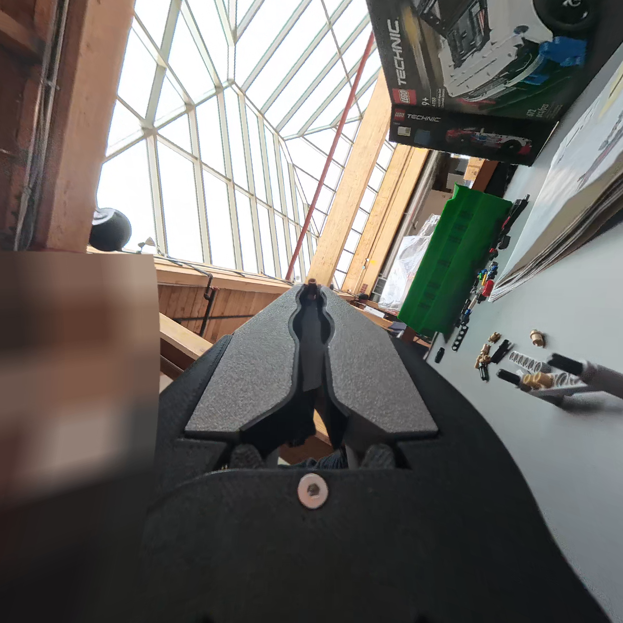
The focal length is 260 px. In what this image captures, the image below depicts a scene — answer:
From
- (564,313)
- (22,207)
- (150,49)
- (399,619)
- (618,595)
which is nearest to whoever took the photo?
(399,619)

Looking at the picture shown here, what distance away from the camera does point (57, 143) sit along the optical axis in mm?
1567

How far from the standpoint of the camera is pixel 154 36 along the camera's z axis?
3.52 m

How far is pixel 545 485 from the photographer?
10.1 centimetres

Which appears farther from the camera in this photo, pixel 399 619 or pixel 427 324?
pixel 427 324

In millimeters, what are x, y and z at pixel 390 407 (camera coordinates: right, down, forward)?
(21, 26, 70)

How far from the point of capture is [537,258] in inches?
7.74

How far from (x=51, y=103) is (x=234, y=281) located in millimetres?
2298

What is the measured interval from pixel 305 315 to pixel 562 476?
4.55 inches

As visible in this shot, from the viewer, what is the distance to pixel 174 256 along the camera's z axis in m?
3.93

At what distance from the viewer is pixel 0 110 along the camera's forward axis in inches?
67.02

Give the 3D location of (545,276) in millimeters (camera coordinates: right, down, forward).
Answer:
(169, -25, 189)

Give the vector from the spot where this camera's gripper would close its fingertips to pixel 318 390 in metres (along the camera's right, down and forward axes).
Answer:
(0.005, 0.069, 0.029)

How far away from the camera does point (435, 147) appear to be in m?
0.51

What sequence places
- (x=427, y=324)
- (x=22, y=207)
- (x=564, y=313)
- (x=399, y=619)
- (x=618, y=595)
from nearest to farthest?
1. (x=399, y=619)
2. (x=618, y=595)
3. (x=564, y=313)
4. (x=427, y=324)
5. (x=22, y=207)

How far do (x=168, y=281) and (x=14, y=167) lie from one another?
4.297 ft

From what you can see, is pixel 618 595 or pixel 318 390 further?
pixel 318 390

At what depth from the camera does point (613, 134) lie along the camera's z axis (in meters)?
0.17

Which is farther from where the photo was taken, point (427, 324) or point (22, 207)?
point (22, 207)

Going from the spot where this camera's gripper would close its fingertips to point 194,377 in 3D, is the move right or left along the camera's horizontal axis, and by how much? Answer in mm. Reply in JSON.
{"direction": "left", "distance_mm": 35}

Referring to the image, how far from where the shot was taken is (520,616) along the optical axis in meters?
0.04

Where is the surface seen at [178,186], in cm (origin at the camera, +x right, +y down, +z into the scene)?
(-210.4, -198.6, 413.9)

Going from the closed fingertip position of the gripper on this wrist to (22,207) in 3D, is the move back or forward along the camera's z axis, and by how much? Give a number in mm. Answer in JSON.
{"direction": "forward", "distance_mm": 1420}

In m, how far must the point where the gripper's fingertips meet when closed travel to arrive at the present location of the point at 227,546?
0.12

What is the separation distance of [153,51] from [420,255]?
511.5 centimetres

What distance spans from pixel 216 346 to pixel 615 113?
0.30 m

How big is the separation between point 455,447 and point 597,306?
0.12 m
